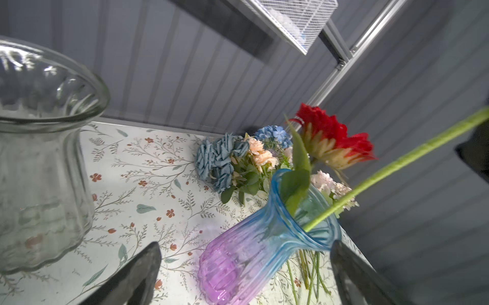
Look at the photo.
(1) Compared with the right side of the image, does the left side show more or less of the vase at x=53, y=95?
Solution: More.
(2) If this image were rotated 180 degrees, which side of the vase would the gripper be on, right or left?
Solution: Left.
